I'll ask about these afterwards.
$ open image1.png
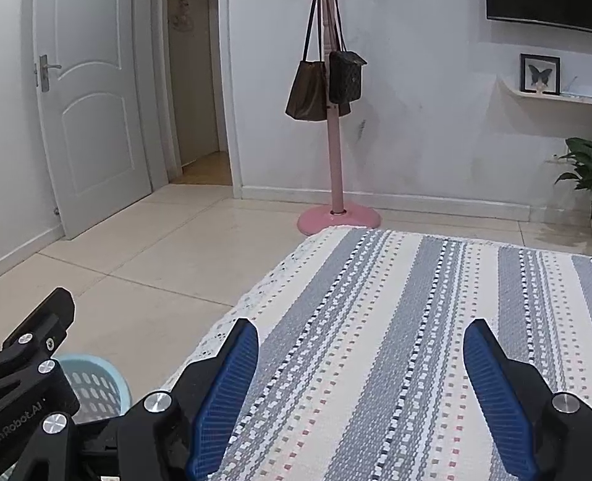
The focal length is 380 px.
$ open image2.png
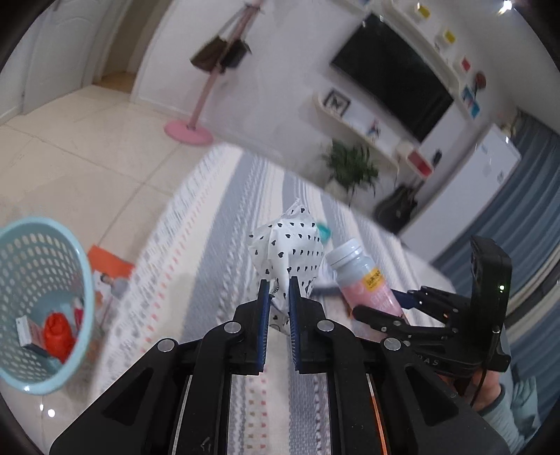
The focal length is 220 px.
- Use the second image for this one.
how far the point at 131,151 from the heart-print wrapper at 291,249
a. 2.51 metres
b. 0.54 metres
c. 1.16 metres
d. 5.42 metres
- c.
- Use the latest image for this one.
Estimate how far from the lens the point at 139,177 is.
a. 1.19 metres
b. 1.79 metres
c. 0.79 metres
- c.
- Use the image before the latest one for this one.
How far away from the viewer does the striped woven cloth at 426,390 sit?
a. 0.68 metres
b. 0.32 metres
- b.
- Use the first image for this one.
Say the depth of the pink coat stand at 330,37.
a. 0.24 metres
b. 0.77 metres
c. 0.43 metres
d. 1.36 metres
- d.
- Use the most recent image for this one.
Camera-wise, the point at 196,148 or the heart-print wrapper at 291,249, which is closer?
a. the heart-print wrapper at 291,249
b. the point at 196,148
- a.
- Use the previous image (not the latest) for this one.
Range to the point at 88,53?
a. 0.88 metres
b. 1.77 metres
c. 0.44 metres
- b.
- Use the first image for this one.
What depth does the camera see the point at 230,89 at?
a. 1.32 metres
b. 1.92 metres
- b.
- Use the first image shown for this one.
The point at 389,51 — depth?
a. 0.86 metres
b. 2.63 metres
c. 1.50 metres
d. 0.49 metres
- c.
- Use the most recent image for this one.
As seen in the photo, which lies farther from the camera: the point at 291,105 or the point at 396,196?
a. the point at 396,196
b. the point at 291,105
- a.
